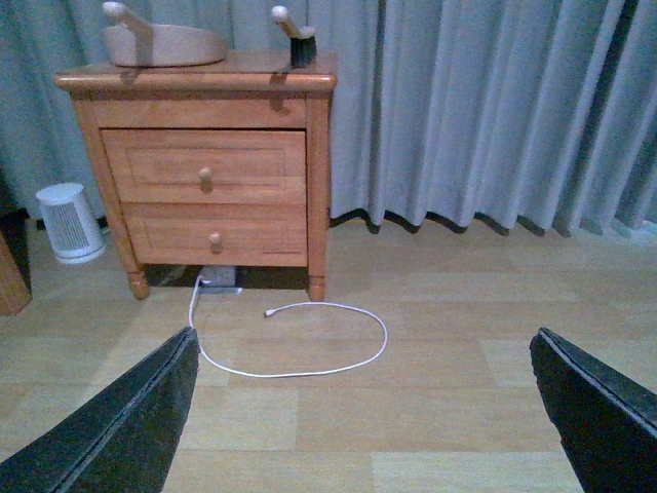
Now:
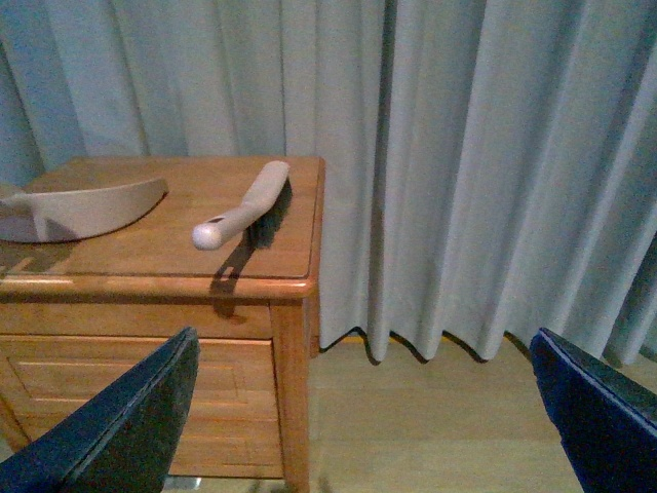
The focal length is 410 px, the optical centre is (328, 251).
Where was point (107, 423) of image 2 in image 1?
on the gripper
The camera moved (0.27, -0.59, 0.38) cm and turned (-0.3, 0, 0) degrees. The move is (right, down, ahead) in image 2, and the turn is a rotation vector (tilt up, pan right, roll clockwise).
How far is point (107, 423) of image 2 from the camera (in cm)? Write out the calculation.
In image 1: it moves with the camera, so can't triangulate
Estimated depth ≈ 6.8 cm
